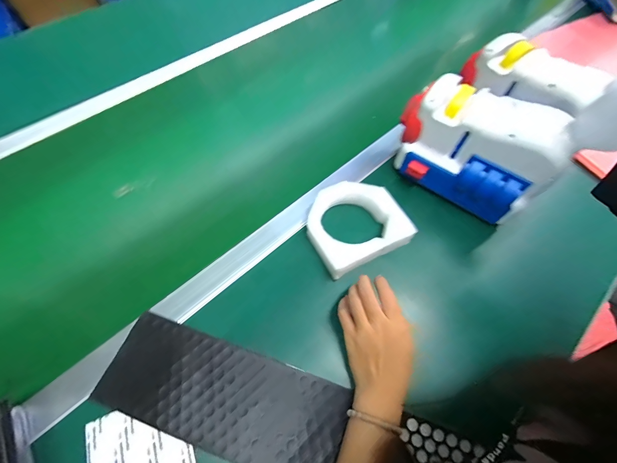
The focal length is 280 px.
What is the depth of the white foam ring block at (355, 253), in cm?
39.0
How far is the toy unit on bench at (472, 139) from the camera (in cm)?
37.7
